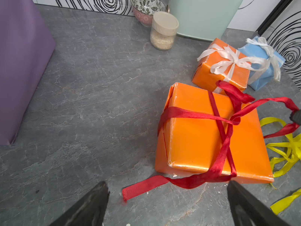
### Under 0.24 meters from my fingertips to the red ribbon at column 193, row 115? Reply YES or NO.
YES

